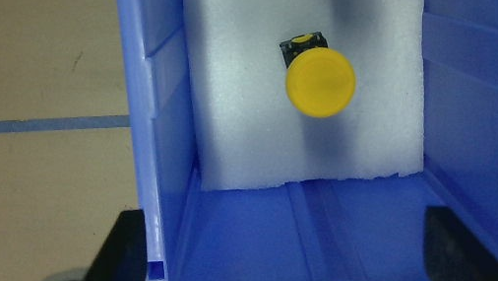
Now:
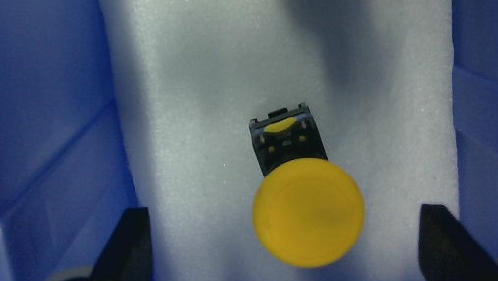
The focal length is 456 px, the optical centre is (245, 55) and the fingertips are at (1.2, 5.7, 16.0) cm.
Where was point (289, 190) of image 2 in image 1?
[309, 65]
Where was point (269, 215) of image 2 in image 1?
[296, 80]
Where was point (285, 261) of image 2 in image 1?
[304, 113]
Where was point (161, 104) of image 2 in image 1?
[216, 28]
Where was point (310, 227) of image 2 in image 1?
[321, 89]
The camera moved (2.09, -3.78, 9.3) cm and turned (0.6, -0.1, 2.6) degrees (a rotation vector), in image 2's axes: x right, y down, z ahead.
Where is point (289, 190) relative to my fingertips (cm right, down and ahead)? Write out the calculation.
Same point in image 1: (309, 65)
Lens distortion: small
Without the rotation = (309, 65) rotated by (-0.6, 0.1, -2.6) degrees = (310, 67)
Disparity in y = 67 - 190 = -123 px
Pixels from centre = 67 - 55 = 12 px
Depth = (focal length * move down - pixels from centre * move ahead) / disparity = (456 * (-3.78) - 12 * 9.3) / (-123) = (-1723.68 - 111.6) / (-123) = -1835.28 / (-123) = 14.9 cm
Right of the camera = (x - centre x) * depth / focal length = (289 - 245) * 14.9 / 456 = 1.4 cm
Down from the camera = (y - centre y) * depth / focal length = (190 - 55) * 14.9 / 456 = 4.4 cm
Offset = (right, down, depth) - fingertips = (1.4, 4.4, 14.9) - (1.2, 5.7, 16.0) = (0.2, -1.3, -1.1) cm
If I closed now, would that point be between the fingertips? maybe
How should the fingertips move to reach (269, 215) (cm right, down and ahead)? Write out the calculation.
Same point in image 1: (296, 80)
Lens distortion: small
Without the rotation = (296, 80) rotated by (-0.6, 0.1, -2.6) degrees = (298, 82)
Disparity in y = 82 - 215 = -133 px
Pixels from centre = 82 - 55 = 27 px
Depth = (focal length * move down - pixels from centre * move ahead) / disparity = (456 * (-3.78) - 27 * 9.3) / (-133) = (-1723.68 - 251.1) / (-133) = -1974.78 / (-133) = 14.8 cm
Right of the camera = (x - centre x) * depth / focal length = (269 - 245) * 14.8 / 456 = 0.8 cm
Down from the camera = (y - centre y) * depth / focal length = (215 - 55) * 14.8 / 456 = 5.2 cm
Offset = (right, down, depth) - fingertips = (0.8, 5.2, 14.8) - (1.2, 5.7, 16.0) = (-0.4, -0.5, -1.2) cm
If I closed now, would that point be between the fingertips? yes
